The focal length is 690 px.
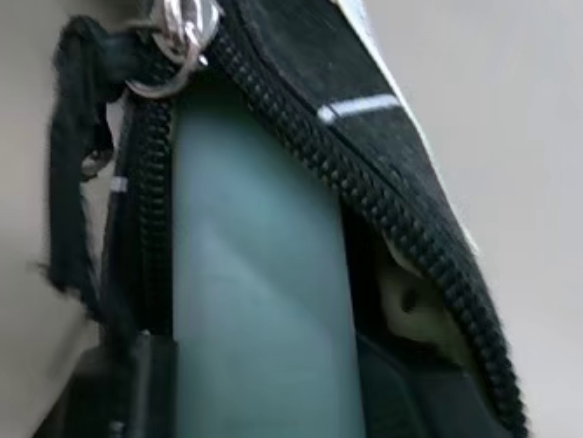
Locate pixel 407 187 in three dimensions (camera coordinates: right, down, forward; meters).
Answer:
(0.013, -0.003, 0.083)

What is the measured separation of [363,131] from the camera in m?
0.09

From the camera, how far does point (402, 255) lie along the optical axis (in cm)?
8.2

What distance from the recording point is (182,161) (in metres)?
0.09

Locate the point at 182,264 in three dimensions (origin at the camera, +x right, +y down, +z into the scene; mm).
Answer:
(-13, 5, 82)

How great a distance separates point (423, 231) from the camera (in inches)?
3.19

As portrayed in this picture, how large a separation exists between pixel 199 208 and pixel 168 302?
12 mm

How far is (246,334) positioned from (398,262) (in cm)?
2.0

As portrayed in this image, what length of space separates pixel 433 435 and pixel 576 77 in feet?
0.97

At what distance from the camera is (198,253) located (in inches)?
3.21

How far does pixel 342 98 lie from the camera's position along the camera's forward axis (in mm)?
88

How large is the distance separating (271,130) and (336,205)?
1.2 cm

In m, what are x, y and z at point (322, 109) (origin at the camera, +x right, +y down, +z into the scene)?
(0.003, -0.013, 0.083)

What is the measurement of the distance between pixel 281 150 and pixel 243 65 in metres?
0.01

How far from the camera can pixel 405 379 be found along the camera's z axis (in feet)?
0.24

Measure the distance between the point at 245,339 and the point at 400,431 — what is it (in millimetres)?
19

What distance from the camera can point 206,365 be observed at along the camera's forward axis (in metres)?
0.08

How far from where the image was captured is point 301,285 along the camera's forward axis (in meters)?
0.08
